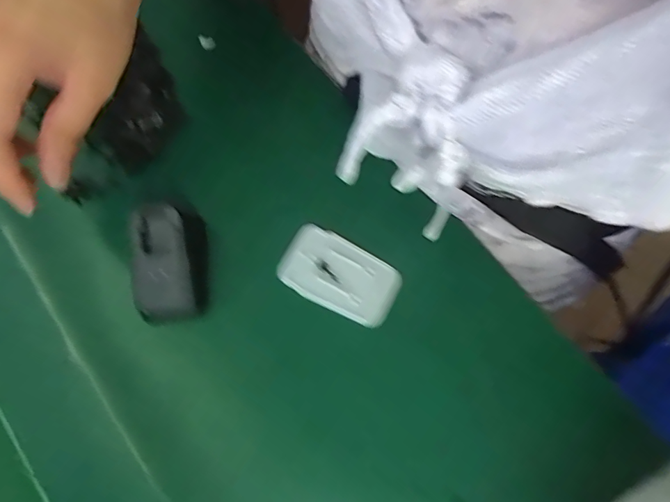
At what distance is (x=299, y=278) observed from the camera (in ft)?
0.968

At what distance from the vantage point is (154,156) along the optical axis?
32.5cm

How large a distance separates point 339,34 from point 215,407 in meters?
0.249

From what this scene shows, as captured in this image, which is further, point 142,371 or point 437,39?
point 142,371

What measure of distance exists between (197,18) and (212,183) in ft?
0.411

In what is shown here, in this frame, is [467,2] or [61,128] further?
[61,128]

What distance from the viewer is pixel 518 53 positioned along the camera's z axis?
171 mm

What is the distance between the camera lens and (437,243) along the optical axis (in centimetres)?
37.7

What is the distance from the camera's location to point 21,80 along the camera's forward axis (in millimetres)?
203

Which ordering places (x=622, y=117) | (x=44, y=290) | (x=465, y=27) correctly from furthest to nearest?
(x=44, y=290), (x=465, y=27), (x=622, y=117)

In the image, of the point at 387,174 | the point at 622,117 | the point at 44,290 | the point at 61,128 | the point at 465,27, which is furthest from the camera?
the point at 387,174

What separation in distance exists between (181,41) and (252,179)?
0.378ft

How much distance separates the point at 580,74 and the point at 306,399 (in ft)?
0.874

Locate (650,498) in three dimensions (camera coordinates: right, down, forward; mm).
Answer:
(167, 132, 250)

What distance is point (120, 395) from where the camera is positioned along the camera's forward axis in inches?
11.52

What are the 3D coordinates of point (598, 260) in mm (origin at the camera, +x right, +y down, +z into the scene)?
(223, 8, 399)

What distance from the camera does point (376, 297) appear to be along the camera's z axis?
0.292 metres

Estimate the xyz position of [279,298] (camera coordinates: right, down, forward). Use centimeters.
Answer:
(-4.4, 3.8, 36.0)

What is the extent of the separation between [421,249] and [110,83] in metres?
0.251

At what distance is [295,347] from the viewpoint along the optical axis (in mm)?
351

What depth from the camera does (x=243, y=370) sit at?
33.4 centimetres

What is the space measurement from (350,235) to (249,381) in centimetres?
14.2

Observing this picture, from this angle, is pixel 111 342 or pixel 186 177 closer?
pixel 111 342
